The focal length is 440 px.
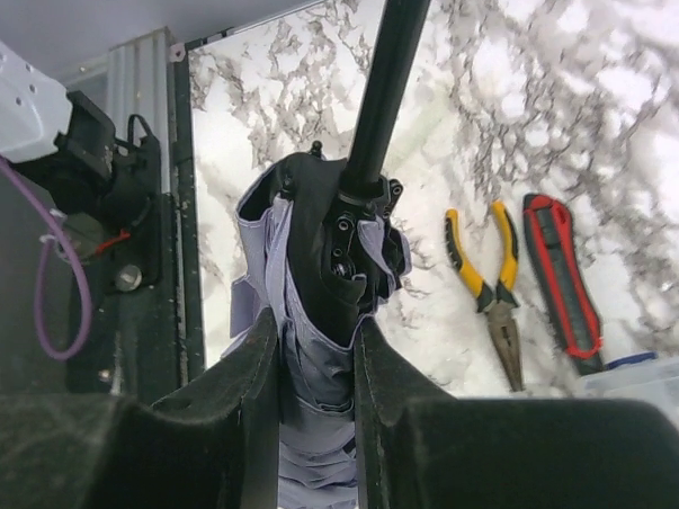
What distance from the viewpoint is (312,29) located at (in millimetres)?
558

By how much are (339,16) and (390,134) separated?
517 mm

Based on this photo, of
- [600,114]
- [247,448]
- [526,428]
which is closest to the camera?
[526,428]

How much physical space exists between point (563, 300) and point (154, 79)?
0.566m

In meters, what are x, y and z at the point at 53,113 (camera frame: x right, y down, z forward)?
(-0.234, -0.115, 0.359)

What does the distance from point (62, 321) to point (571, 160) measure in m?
0.543

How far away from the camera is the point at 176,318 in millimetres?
446

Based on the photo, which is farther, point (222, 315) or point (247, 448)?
point (222, 315)

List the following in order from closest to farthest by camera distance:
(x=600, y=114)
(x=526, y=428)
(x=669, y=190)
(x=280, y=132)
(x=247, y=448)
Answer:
(x=526, y=428), (x=247, y=448), (x=669, y=190), (x=600, y=114), (x=280, y=132)

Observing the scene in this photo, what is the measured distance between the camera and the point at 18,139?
0.346 m

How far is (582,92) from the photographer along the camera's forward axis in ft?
1.409

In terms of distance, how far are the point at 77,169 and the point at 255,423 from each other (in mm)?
391

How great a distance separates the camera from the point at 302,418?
0.123 meters

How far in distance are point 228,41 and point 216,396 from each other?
614 millimetres

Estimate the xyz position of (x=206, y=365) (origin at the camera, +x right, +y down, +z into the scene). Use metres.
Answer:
(-0.126, 0.105, 0.417)

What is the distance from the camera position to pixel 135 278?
0.464 meters

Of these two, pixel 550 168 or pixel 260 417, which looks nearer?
pixel 260 417

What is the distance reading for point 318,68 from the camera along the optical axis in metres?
0.529

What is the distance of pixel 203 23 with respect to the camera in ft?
2.083

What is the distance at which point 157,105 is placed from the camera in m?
0.576

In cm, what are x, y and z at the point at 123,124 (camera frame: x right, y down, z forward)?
(-28.3, -17.0, 57.7)

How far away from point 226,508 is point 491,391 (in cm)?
31.9
